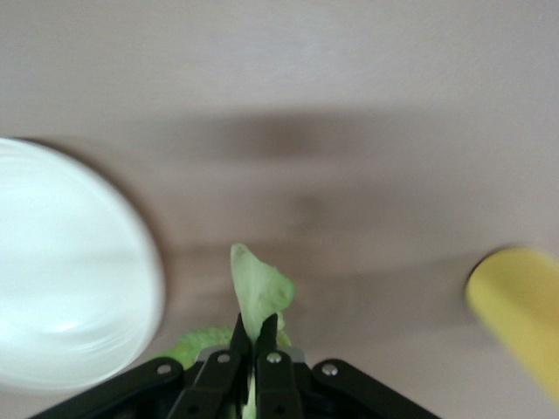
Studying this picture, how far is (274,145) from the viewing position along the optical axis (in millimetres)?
226

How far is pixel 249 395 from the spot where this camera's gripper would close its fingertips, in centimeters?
3.8

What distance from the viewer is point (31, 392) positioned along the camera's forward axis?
296 mm

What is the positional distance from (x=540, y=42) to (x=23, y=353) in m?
0.434

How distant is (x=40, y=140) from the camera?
0.751 feet

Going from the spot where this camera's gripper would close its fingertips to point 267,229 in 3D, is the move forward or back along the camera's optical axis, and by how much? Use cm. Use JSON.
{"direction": "forward", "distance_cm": 8.1}

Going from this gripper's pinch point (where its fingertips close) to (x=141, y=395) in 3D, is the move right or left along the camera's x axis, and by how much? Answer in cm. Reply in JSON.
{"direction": "left", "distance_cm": 3.0}

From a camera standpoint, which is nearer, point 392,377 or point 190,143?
point 190,143

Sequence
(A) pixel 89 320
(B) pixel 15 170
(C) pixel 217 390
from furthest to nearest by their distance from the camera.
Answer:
(A) pixel 89 320
(B) pixel 15 170
(C) pixel 217 390

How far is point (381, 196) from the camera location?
0.236 m

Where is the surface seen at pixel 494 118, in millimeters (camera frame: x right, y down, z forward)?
(138, -60, 217)

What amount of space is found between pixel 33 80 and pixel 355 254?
0.811 ft

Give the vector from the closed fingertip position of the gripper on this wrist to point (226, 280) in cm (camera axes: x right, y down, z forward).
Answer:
(-3.1, -0.6, 9.6)

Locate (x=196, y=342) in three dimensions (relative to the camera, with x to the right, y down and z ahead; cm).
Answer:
(-4.6, 7.1, 18.2)

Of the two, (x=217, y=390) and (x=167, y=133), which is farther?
(x=167, y=133)

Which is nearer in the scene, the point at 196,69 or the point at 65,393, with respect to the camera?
the point at 196,69

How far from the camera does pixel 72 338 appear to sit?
27.4 centimetres

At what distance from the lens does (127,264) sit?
0.818 feet

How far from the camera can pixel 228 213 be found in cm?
24.2

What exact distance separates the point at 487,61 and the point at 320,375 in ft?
0.687

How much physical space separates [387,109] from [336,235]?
0.092 metres

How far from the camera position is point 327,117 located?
0.720 feet

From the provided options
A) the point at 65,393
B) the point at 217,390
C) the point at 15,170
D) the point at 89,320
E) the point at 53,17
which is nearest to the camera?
the point at 217,390

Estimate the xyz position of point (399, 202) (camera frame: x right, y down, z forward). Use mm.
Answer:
(83, -6, 237)

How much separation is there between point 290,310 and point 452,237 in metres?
0.133

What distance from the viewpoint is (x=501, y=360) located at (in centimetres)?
27.9
